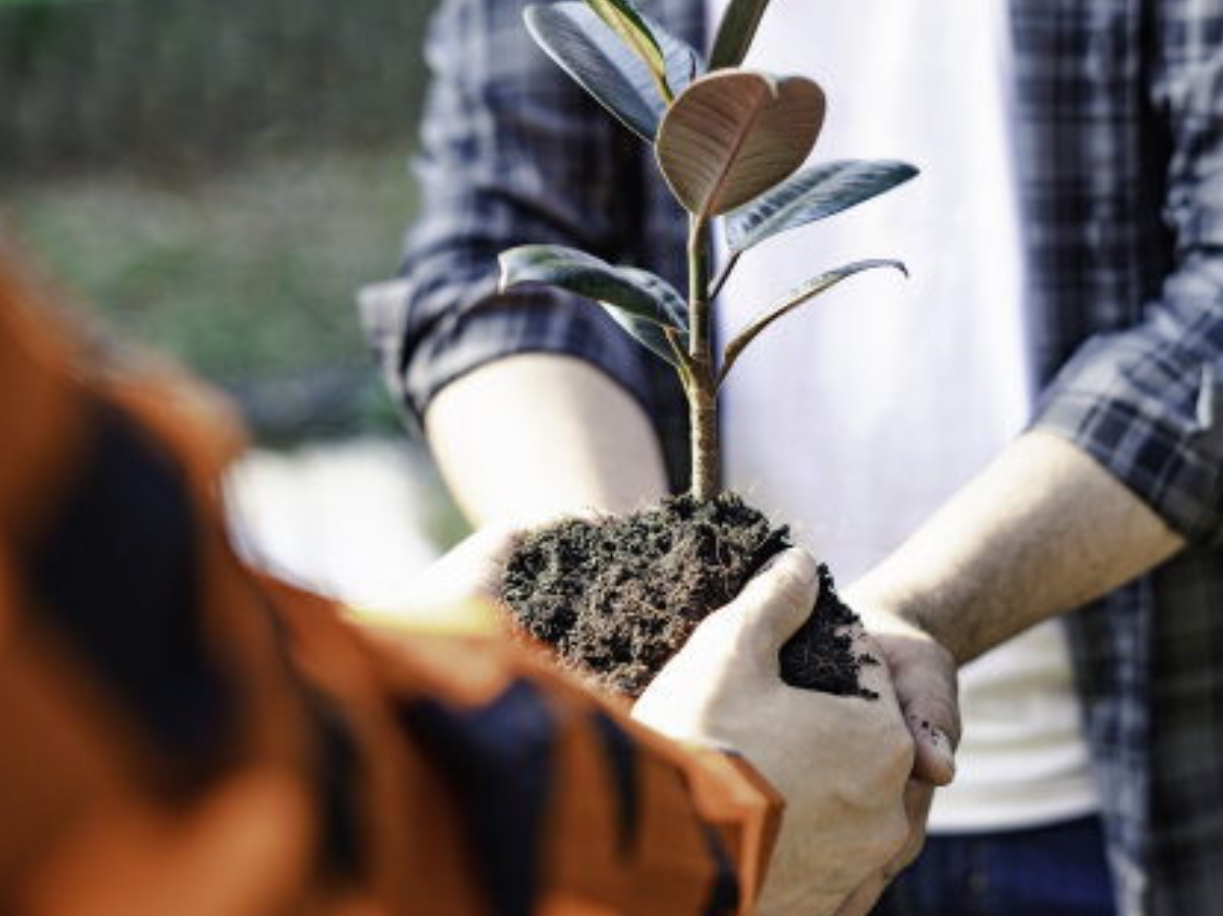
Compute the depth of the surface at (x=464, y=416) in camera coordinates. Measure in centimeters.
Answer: about 128.8 cm
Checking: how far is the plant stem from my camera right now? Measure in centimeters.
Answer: about 111.5 cm
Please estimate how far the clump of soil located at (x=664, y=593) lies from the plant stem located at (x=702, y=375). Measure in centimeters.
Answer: about 9.5 cm
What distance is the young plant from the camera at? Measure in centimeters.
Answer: about 104.3 cm
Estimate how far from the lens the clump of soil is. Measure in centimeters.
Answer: about 107.0 cm
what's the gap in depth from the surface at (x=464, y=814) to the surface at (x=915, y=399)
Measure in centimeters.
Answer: about 55.7 cm
